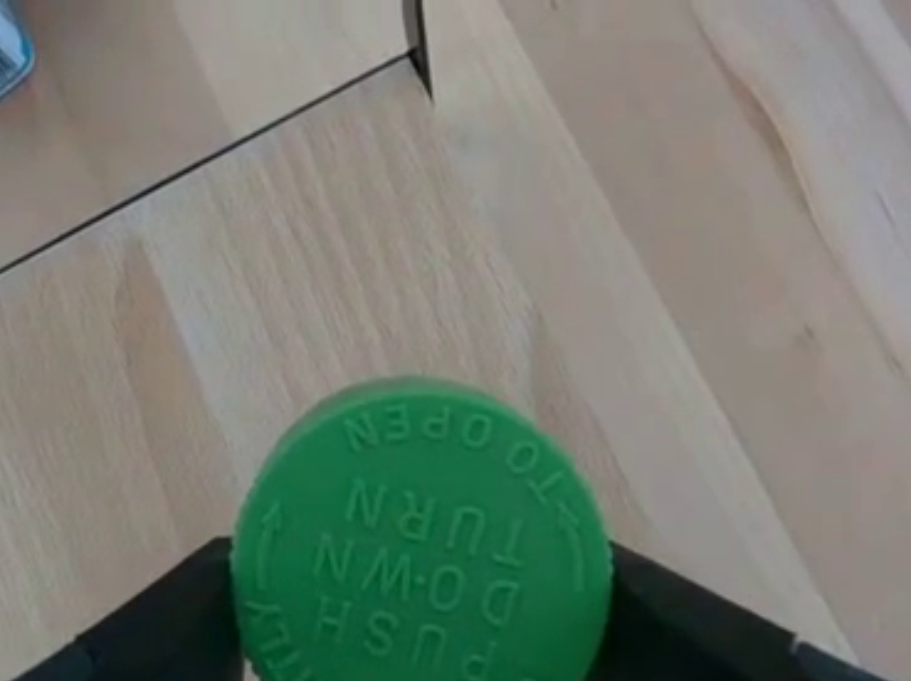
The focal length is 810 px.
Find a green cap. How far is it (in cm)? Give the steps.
Position in the image: (423, 556)
Edge pixels: (253, 491), (591, 660)
Size in the image = sqrt((591 - 253)^2 + (660 - 491)^2) = 378 px
Actual size ≈ 4.4 cm
Depth = focal length * actual size / size in the image = 810 * 4.4 / 378 = 9.4 cm
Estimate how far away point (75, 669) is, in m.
0.069
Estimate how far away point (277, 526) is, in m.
0.093
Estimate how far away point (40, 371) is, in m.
0.221
